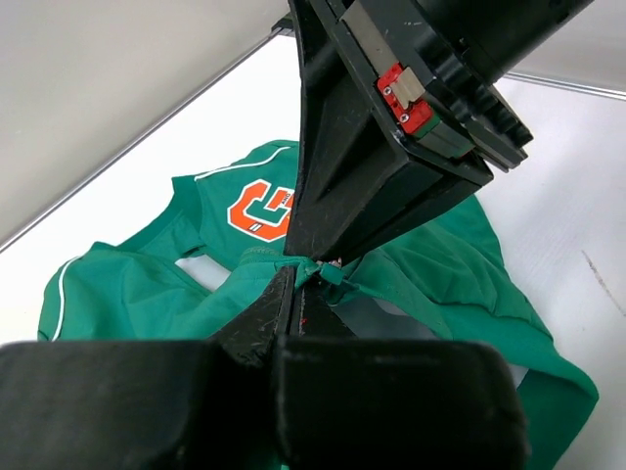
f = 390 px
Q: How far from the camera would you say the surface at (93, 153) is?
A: Approximately 620 mm.
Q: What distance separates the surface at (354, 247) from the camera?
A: Approximately 144 mm.
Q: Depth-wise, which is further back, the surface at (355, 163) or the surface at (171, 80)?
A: The surface at (171, 80).
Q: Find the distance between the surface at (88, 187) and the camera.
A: Approximately 588 mm.
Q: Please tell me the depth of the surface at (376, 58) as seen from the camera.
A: Approximately 107 mm.
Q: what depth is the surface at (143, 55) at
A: Approximately 612 mm.
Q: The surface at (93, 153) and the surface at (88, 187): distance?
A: Approximately 69 mm.
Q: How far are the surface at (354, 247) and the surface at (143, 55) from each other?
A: Approximately 626 mm.
